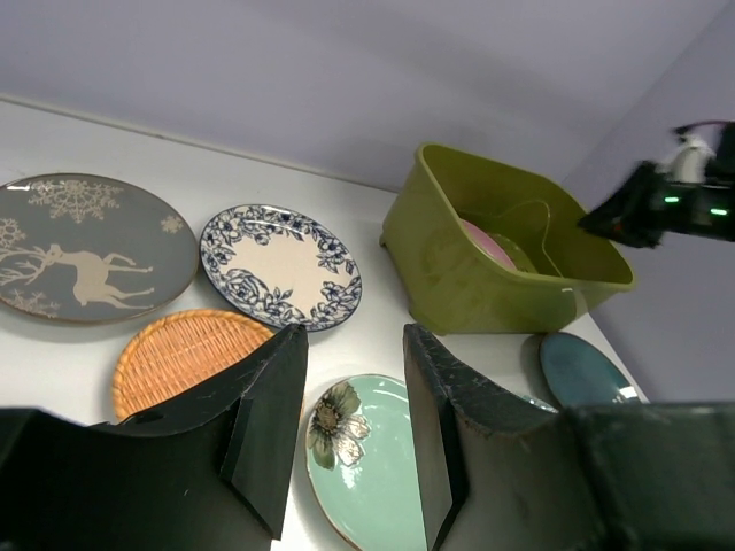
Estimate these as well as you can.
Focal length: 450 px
The olive-green plastic bin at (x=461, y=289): still ahead of the fingertips after they advance 60 cm in the direction they face?
no
The gripper needs to line up with the olive-green plastic bin; what side-to-side move does that take, in centimeters? A rough figure will do. Answer in a sentence.
It comes to 12 cm right.
Compute the lateral displacement of the orange woven plate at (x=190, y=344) from the center of the fingertips. (Unit: centimeters) A rough figure will do. Tell me briefly.
Looks like 17 cm left.
How far ahead of the fingertips, along the approach axis, is the orange woven plate, in centimeters? A rough figure will do. Tell me briefly.
15 cm or so.
